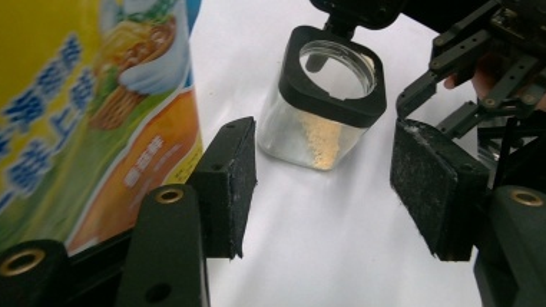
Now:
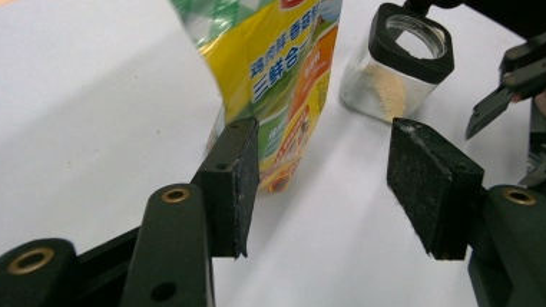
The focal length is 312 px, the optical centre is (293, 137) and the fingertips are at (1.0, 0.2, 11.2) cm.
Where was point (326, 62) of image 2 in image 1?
[181, 144]
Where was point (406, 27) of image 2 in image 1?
[329, 54]
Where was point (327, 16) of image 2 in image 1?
[151, 87]
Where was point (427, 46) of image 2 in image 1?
[356, 76]
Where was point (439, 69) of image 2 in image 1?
[367, 112]
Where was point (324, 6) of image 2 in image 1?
[136, 75]
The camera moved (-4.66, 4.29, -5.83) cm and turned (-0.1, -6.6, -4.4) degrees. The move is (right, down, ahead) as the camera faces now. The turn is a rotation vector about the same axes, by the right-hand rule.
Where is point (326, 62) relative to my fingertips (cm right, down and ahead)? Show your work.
Match in image 1: (181, 144)
Lens distortion: small
With the camera's turn undone = (181, 144) rotated by (0.1, 6.6, 4.4) degrees = (220, 136)
Shift in x = 220 - 326 = -106 px
Pixels from centre = 220 - 293 = -73 px
Depth = (focal length * move right - pixels from centre * move ahead) / shift = (312 * (-4.66) - (-73) * (-5.83)) / (-106) = (-1453.92 - 425.59) / (-106) = -1879.51 / (-106) = 17.7 cm
Right of the camera = (x - centre x) * depth / focal length = (326 - 293) * 17.7 / 312 = 1.9 cm
Down from the camera = (y - centre y) * depth / focal length = (62 - 137) * 17.7 / 312 = -4.3 cm
Offset = (right, down, depth) - fingertips = (1.9, -4.3, 17.7) - (1.0, 0.2, 11.2) = (0.9, -4.5, 6.5) cm
Is that point where the fingertips would close? no
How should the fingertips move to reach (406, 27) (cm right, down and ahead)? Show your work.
Match in image 1: (329, 54)
Lens distortion: small
With the camera's turn undone = (329, 54) rotated by (0.1, 6.6, 4.4) degrees = (373, 56)
Shift in x = 373 - 406 = -33 px
Pixels from centre = 373 - 293 = 80 px
Depth = (focal length * move right - pixels from centre * move ahead) / shift = (312 * (-4.66) - 80 * (-5.83)) / (-33) = (-1453.92 - (-466.4)) / (-33) = -987.52 / (-33) = 29.9 cm
Right of the camera = (x - centre x) * depth / focal length = (406 - 293) * 29.9 / 312 = 10.8 cm
Down from the camera = (y - centre y) * depth / focal length = (27 - 137) * 29.9 / 312 = -10.5 cm
Offset = (right, down, depth) - fingertips = (10.8, -10.5, 29.9) - (1.0, 0.2, 11.2) = (9.8, -10.7, 18.7) cm
Is that point where the fingertips would close? no
